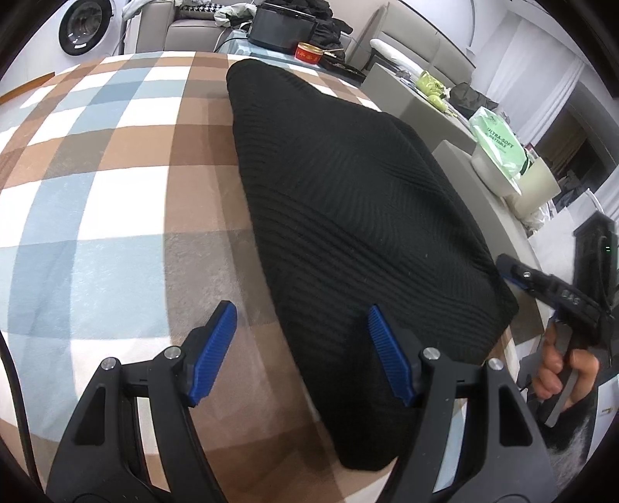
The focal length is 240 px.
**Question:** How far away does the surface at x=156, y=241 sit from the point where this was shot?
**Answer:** The surface at x=156, y=241 sits about 127 millimeters away.

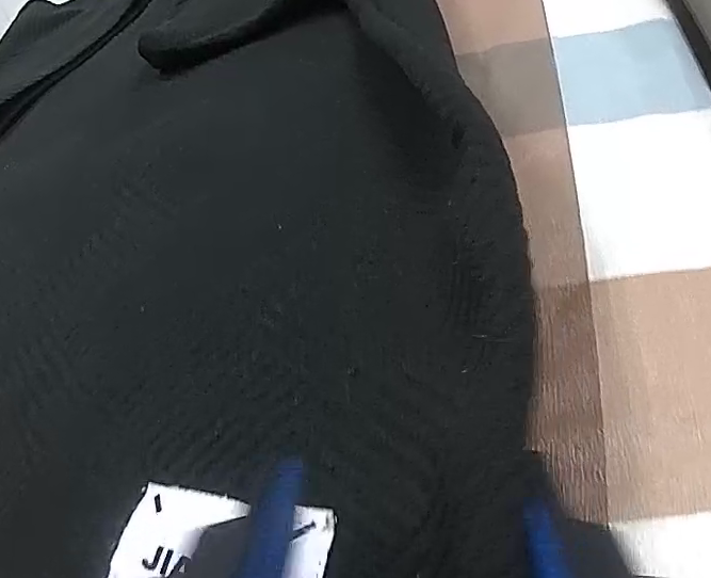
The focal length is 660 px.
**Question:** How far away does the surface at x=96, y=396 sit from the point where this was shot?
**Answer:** The surface at x=96, y=396 sits about 175 millimeters away.

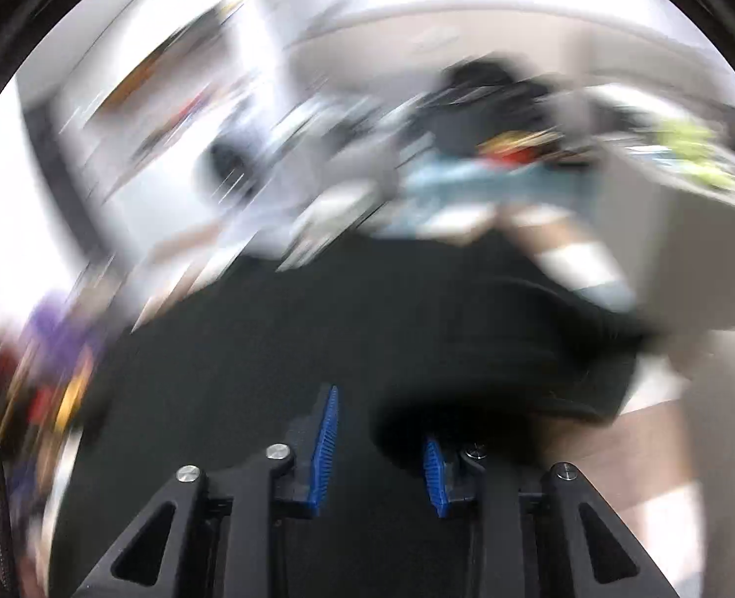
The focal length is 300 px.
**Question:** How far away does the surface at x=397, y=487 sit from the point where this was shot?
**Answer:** The surface at x=397, y=487 sits about 144 millimeters away.

